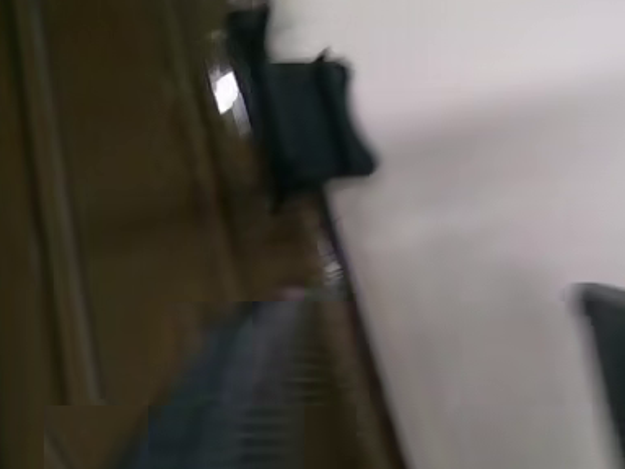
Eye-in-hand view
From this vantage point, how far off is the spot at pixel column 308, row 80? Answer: 142 millimetres
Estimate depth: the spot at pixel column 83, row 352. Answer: 126 millimetres
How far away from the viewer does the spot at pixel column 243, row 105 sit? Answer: 148 millimetres
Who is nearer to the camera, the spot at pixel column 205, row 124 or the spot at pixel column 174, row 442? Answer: The spot at pixel column 174, row 442
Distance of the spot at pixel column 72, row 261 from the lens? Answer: 133 millimetres
